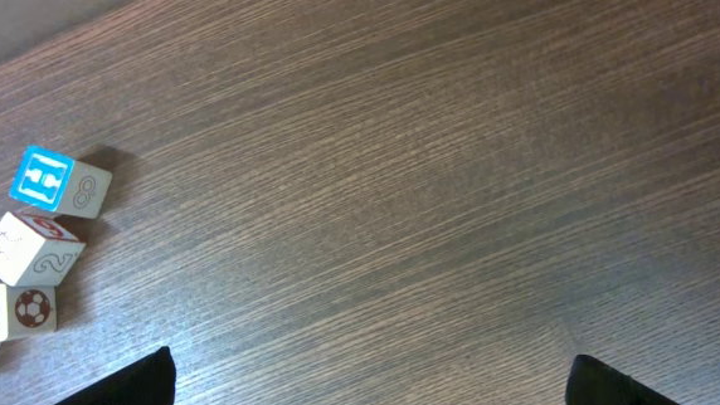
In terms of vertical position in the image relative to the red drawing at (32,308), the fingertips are further down.
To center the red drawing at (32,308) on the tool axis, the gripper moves 19 cm left and 6 cm down.
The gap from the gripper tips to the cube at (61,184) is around 21 cm.
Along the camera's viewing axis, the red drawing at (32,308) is 22 cm out.
